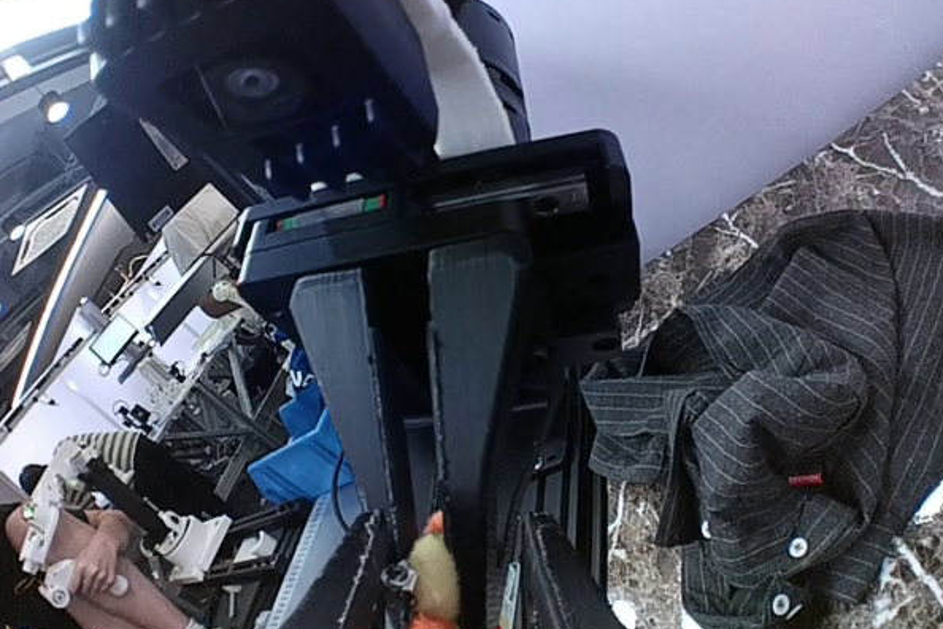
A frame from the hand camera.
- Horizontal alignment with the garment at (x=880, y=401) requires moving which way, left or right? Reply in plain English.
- Right.
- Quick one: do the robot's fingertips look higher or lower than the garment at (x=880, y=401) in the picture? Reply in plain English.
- The robot's fingertips are lower in the picture.
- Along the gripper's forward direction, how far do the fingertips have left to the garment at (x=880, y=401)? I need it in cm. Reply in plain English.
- Approximately 13.4cm.
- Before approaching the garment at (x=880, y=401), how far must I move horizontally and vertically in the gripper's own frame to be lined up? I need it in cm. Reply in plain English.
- The gripper should go 26.2cm to the right and 10.4cm down.
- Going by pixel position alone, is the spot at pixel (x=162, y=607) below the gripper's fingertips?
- Yes.
